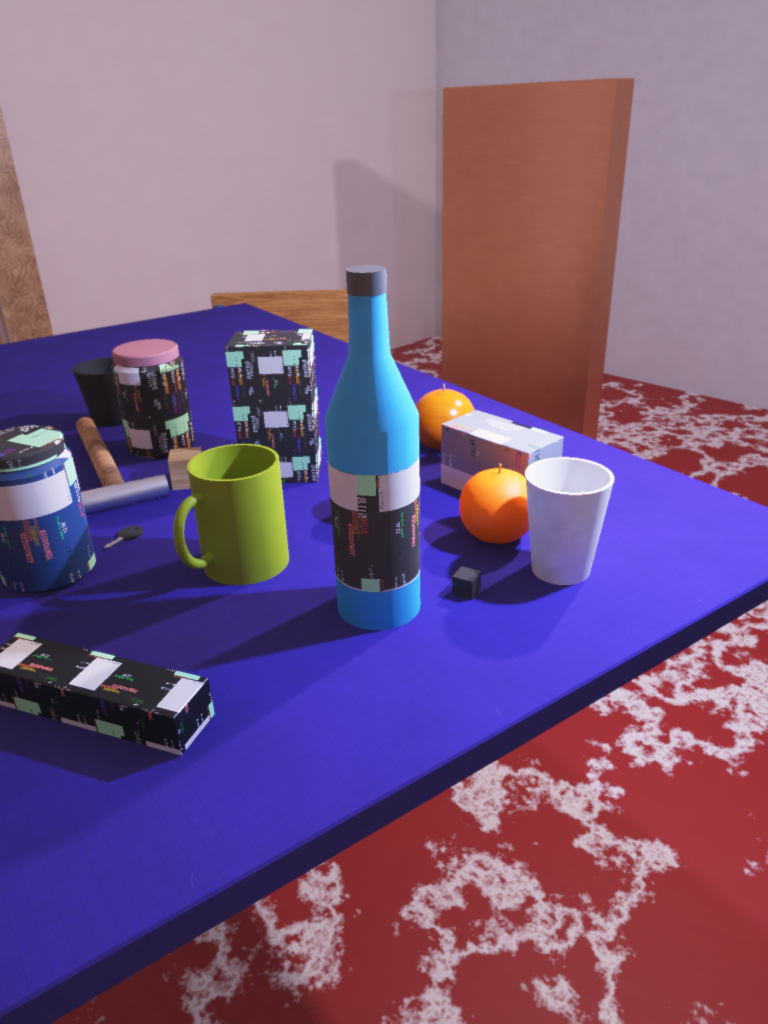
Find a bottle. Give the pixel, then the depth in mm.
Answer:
(373, 469), 608 mm

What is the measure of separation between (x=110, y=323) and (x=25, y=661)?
304.8 cm

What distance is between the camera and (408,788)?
20.84 inches

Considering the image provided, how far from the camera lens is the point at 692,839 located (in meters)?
1.535

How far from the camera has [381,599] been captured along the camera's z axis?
666 mm

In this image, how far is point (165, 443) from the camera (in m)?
1.016

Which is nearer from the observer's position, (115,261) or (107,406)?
(107,406)

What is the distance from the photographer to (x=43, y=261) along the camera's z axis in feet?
10.104

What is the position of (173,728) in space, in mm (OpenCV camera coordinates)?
(-148, 152, 544)

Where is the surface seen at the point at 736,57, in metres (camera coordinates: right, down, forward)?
(1.446, -1.865, 3.180)

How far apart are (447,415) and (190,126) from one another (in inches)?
116.43

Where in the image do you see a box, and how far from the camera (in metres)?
(277, 398), 0.901 metres

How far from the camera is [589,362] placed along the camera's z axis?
222.0 centimetres

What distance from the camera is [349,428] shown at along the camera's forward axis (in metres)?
0.598

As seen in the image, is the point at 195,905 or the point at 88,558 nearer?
the point at 195,905

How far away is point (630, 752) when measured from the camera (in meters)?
1.743

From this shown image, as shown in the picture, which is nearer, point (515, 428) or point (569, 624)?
point (569, 624)

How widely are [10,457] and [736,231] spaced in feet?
11.558

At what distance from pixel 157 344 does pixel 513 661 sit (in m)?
0.644
